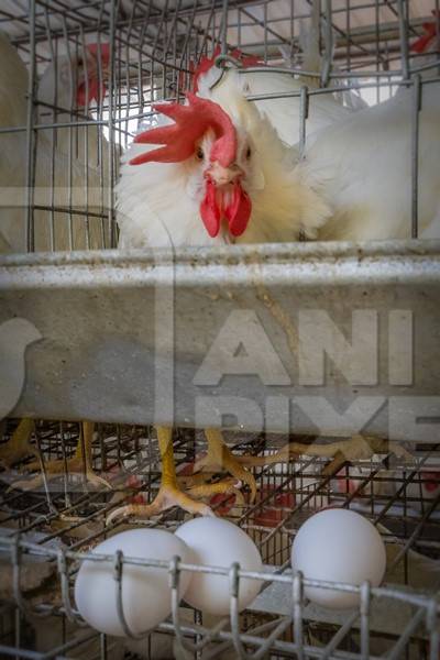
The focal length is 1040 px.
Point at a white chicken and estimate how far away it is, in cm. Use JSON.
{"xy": [209, 210], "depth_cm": 62.9}
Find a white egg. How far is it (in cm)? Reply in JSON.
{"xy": [133, 582], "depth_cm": 46.9}
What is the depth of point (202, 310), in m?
0.502
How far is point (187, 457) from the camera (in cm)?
81.0
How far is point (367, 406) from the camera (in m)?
0.514
